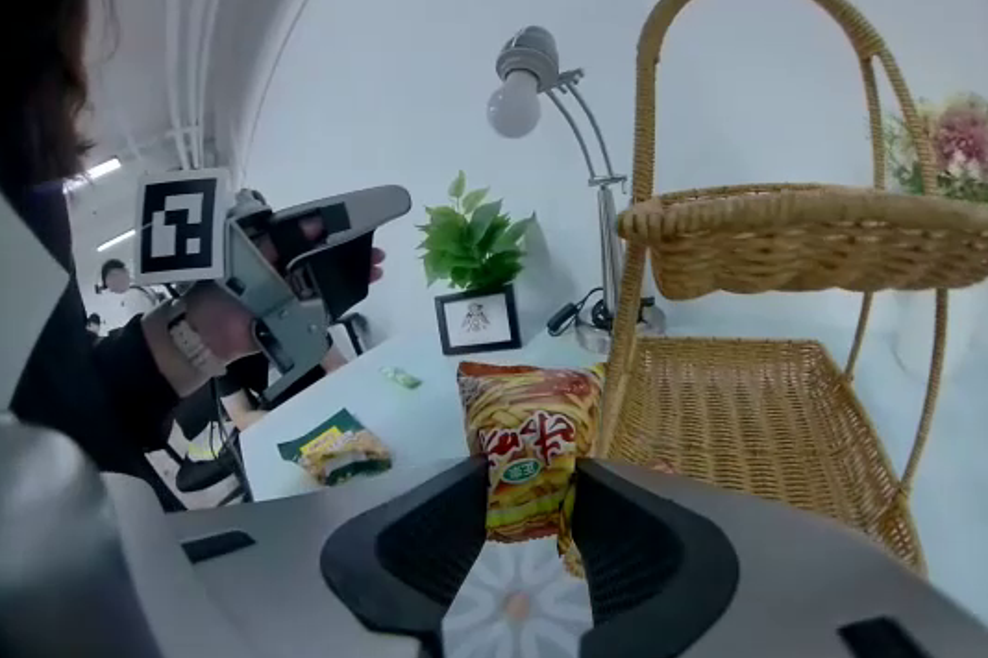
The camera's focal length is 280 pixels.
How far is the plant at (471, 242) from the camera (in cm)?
43.9
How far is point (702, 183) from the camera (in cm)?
36.0
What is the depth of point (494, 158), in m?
0.524
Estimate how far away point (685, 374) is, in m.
0.283
